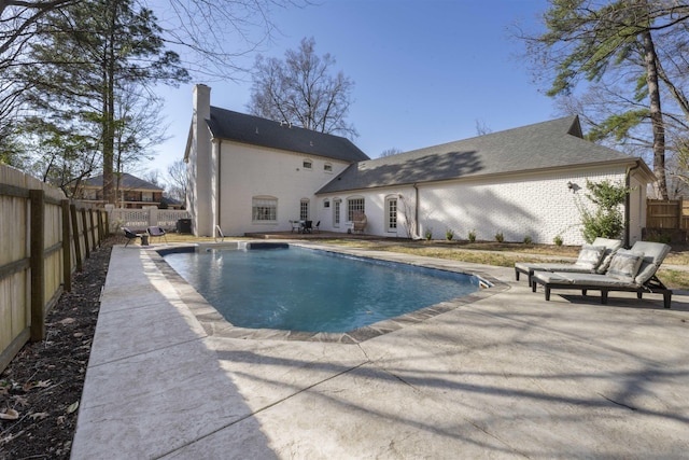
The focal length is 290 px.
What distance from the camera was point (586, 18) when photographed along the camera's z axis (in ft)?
18.3

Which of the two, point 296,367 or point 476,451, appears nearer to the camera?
point 476,451

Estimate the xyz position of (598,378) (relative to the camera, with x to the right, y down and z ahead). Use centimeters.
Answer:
(179, 105, 206)

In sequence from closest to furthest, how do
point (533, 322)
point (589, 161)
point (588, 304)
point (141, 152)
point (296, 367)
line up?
point (296, 367), point (533, 322), point (588, 304), point (589, 161), point (141, 152)

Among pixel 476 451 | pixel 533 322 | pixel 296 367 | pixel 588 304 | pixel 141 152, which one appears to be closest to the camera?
pixel 476 451

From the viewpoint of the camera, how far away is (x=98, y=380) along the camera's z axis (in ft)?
6.44

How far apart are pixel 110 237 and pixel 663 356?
1741 centimetres

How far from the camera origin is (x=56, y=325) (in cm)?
310

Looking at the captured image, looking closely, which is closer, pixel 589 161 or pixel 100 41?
pixel 100 41

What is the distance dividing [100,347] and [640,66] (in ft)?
72.0

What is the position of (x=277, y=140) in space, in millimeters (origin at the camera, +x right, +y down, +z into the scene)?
(-4168, -5536, 18109)

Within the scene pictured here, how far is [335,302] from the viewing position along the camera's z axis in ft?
17.5

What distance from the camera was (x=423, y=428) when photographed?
5.01 ft

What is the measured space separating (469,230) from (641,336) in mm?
10307

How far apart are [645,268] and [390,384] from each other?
13.7ft

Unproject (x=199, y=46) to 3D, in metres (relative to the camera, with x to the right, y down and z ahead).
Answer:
(-1.90, -2.40, 3.84)

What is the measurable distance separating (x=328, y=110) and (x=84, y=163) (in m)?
19.2

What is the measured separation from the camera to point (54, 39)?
5457 mm

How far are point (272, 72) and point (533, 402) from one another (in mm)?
28178

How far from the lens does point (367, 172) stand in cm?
1836

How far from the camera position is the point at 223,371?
2.07m

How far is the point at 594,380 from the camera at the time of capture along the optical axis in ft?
6.67

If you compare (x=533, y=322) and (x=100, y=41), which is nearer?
(x=533, y=322)
